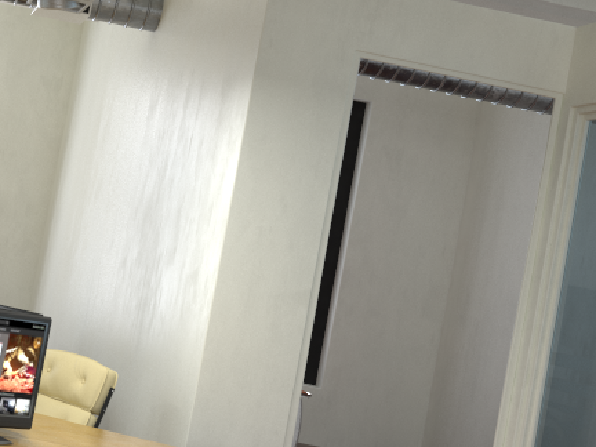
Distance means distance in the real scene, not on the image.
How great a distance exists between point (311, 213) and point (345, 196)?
7.72 metres

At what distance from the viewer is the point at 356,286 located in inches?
579

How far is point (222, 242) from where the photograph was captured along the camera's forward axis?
6983 millimetres

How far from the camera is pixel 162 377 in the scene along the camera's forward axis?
25.0ft

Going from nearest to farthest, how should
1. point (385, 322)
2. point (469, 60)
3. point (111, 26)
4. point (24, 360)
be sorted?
1. point (24, 360)
2. point (469, 60)
3. point (111, 26)
4. point (385, 322)

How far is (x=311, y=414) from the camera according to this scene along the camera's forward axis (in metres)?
14.5

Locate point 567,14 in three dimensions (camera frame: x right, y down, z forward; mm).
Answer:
(2116, -1722, 10963)

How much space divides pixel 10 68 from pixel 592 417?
326 inches

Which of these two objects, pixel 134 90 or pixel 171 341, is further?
pixel 134 90

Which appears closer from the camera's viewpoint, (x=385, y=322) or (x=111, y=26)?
(x=111, y=26)

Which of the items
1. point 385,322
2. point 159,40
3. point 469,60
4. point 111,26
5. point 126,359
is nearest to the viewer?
point 469,60

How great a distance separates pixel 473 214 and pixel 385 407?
239 centimetres

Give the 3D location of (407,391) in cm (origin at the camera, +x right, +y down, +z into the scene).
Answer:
(116, 189, 1490)

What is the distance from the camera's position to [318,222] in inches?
282

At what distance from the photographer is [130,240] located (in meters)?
9.21

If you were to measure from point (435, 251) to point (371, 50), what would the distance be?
26.0 ft

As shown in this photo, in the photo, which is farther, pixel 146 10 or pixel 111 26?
pixel 111 26

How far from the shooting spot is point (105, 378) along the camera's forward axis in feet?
22.6

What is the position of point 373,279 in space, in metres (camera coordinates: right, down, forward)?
(0.80, 0.63, 14.76)

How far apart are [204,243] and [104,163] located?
12.3ft

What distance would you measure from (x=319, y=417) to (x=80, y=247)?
14.7ft

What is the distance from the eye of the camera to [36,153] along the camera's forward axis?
13.5m

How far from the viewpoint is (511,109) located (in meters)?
14.5
